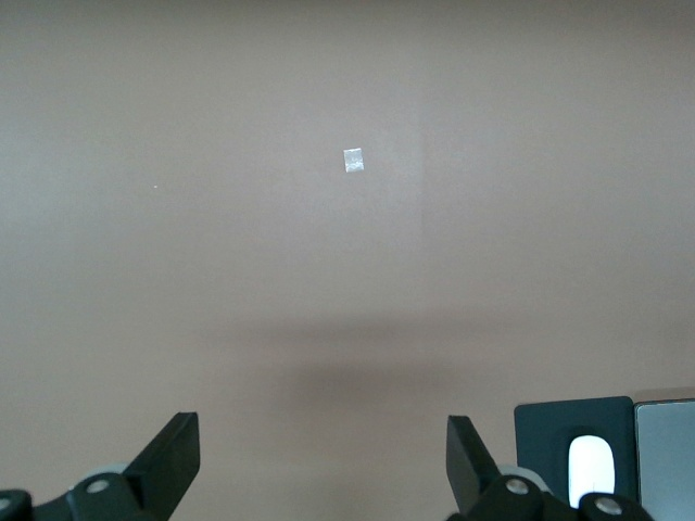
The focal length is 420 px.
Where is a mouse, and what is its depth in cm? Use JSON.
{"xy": [589, 469], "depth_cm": 57.7}
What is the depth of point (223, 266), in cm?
59.4
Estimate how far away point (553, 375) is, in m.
0.582
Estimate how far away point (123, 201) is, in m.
0.594
